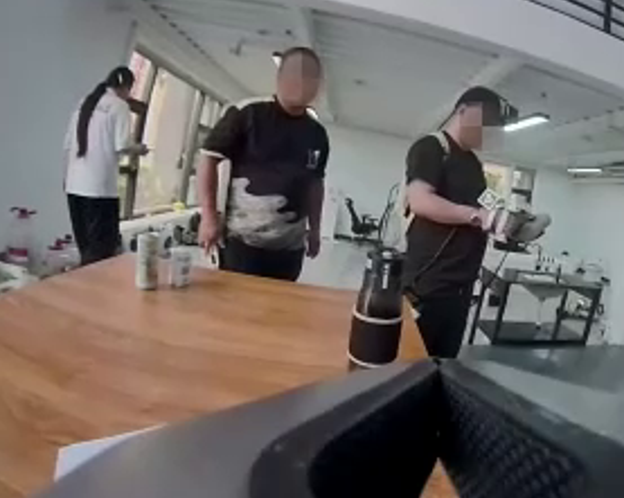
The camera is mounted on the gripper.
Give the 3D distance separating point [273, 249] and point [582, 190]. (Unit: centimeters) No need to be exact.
573 cm

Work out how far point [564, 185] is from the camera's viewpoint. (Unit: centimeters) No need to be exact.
472 cm

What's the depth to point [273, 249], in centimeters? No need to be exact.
152 cm

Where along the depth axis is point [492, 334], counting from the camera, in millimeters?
2447 mm

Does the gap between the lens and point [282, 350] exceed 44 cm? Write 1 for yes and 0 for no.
1

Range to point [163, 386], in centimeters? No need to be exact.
58 cm

